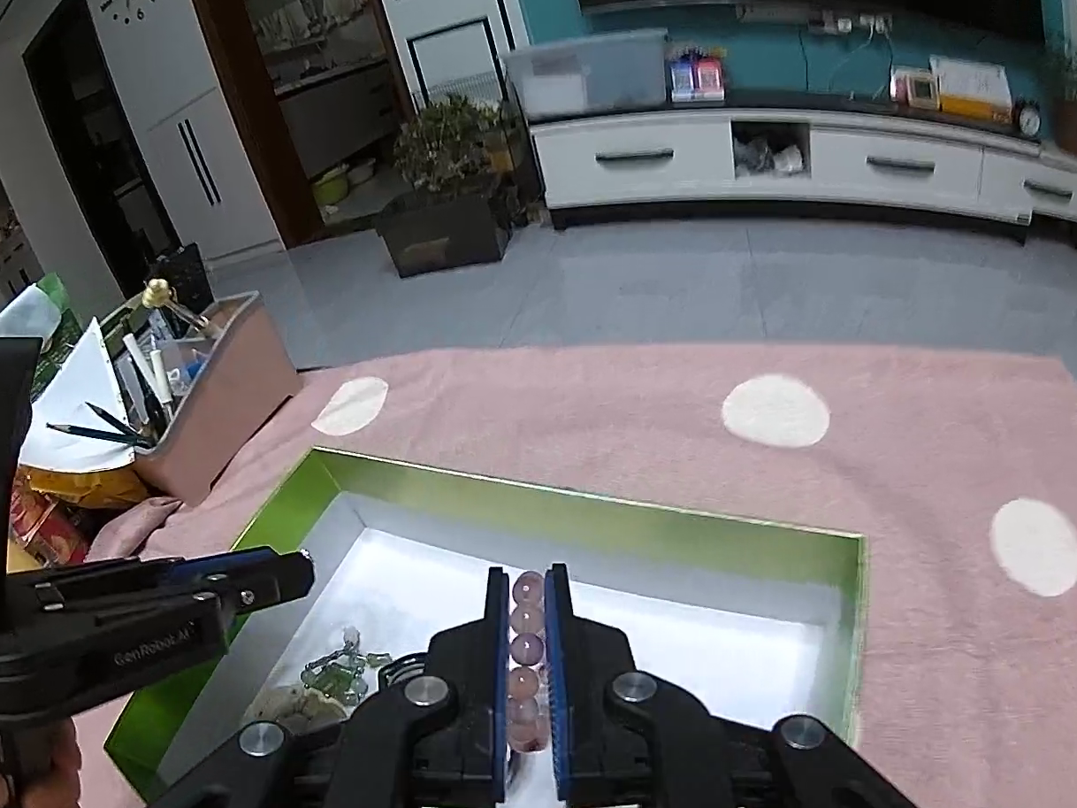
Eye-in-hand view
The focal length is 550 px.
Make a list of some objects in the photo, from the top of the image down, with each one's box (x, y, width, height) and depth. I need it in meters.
1. clear plastic storage bin: [507, 28, 160, 93]; 1.297 m
2. potted plant: [376, 95, 135, 182]; 1.545 m
3. pink storage box: [134, 292, 167, 213]; 0.430 m

